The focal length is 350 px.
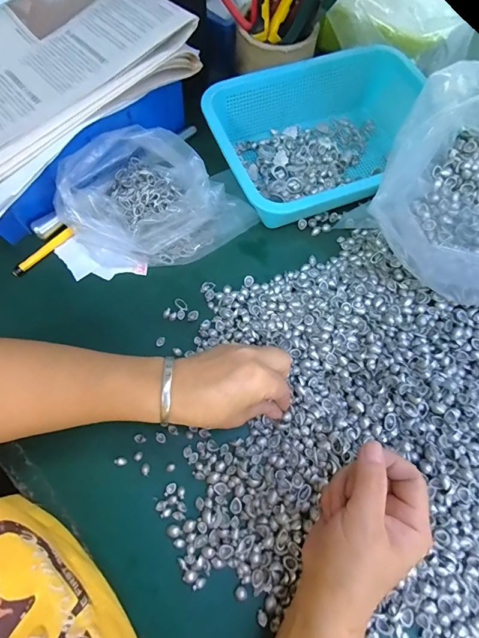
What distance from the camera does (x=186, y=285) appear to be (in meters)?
0.392

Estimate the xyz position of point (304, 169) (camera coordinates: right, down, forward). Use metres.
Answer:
(0.081, -0.188, 0.443)

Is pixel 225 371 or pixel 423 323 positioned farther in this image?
pixel 423 323

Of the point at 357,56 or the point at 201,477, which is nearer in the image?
the point at 201,477

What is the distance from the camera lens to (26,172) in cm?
31.5

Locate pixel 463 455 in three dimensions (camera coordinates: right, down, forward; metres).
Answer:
(0.198, 0.120, 0.310)

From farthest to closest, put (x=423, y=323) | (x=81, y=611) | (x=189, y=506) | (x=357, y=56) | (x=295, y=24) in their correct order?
1. (x=357, y=56)
2. (x=295, y=24)
3. (x=423, y=323)
4. (x=189, y=506)
5. (x=81, y=611)

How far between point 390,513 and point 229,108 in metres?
0.434

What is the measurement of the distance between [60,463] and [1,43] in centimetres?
42.6

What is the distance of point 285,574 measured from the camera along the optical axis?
289 mm

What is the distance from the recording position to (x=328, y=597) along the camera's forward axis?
0.221 m

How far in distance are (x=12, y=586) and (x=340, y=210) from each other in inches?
17.28

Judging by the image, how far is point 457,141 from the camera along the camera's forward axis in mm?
350

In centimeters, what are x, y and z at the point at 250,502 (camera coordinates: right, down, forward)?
(1.0, 16.2, 31.0)

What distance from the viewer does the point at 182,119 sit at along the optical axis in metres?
0.450

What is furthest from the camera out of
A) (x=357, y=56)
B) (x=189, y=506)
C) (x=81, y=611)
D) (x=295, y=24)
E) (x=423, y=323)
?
(x=357, y=56)

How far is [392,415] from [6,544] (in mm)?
307

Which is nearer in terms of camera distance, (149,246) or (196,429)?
(196,429)

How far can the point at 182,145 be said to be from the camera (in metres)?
0.407

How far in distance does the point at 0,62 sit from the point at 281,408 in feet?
1.469

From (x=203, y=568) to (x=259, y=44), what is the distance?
538 millimetres

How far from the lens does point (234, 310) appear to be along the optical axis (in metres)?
0.374

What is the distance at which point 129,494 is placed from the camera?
314mm
